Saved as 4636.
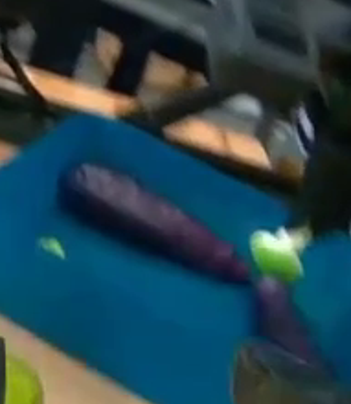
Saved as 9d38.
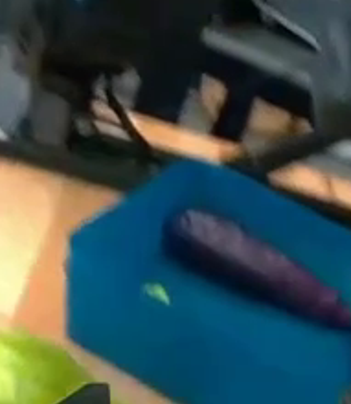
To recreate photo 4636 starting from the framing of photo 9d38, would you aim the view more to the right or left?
right

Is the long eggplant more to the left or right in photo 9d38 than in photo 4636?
right

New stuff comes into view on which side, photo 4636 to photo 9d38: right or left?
left

